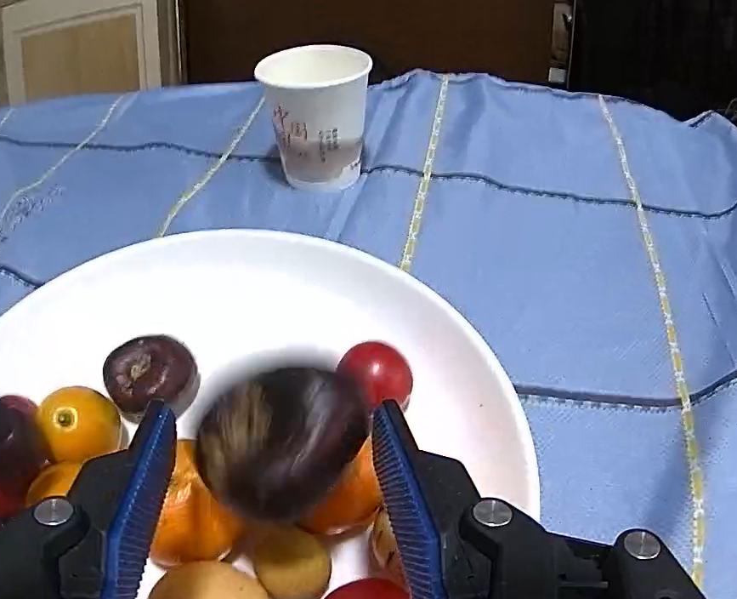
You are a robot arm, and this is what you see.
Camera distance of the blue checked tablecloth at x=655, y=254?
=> 0.300 m
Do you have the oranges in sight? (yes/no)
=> yes
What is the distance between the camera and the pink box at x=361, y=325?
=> The camera can't see the pink box from here.
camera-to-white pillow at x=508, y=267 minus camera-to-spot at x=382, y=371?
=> I'd need a view that shows the white pillow, and this one doesn't.
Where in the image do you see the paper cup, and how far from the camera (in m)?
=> x=317, y=116, 0.298 m
